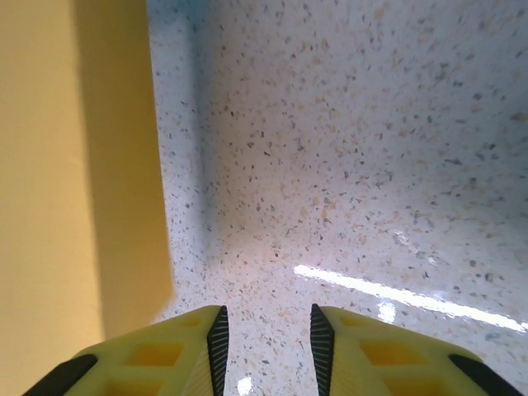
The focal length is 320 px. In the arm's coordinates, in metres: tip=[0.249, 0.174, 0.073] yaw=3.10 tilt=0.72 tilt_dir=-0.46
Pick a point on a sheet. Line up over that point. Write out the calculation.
Sheet: pixel (66, 182)
Spot straight below the gripper: (362, 256)
Error right in the picture ~ -0.060 m
Error up in the picture ~ 0.040 m
Picture right, in the arm's axes = (cos(yaw), sin(yaw)) = (cos(3.10), sin(3.10)) = (-0.999, 0.042)
Picture up, in the arm's axes = (-sin(yaw), cos(yaw)) = (-0.042, -0.999)
Move = error right * picture right + error up * picture up = -0.060 * (-0.999, 0.042) + 0.040 * (-0.042, -0.999) = (0.058, -0.042) m
New position = tip + move = (0.249, 0.174) + (0.058, -0.042) = (0.307, 0.132) m
Distance to move = sqrt(0.058**2 + (-0.042)**2) = 0.072 m
Lined up before the move (within 0.02 m)? 0.072 >= 0.02, so no
